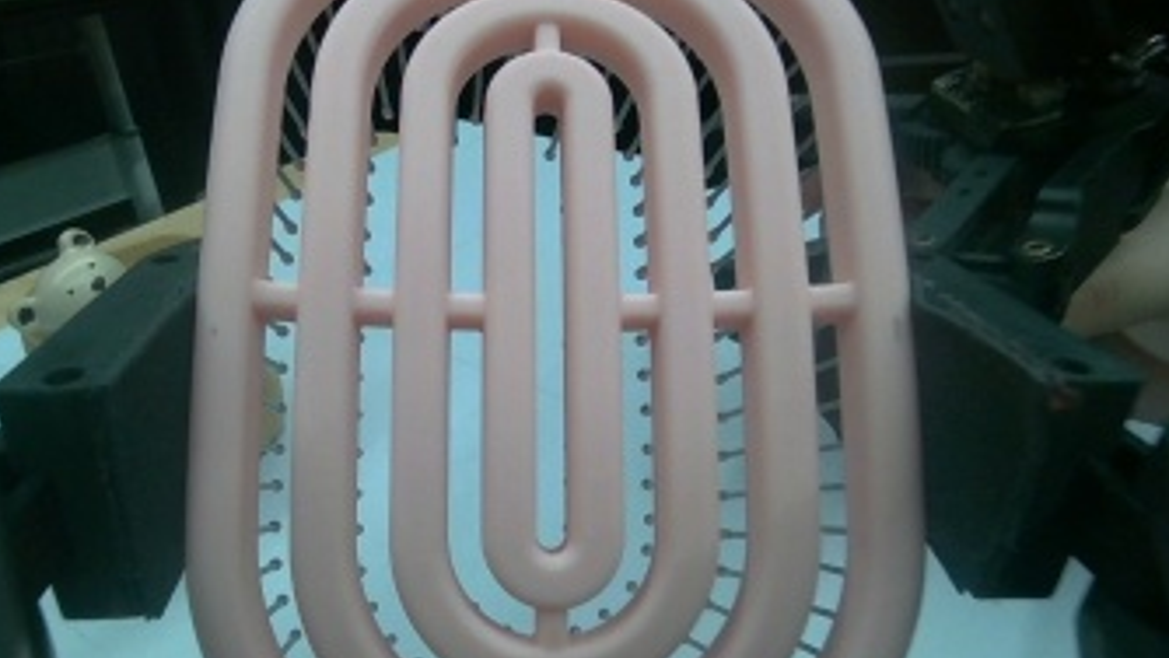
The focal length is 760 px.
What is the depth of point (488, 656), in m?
0.072
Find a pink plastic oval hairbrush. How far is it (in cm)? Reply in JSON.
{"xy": [694, 621], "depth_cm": 7.2}
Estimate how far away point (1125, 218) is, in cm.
18.6
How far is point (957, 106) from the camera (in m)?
0.207
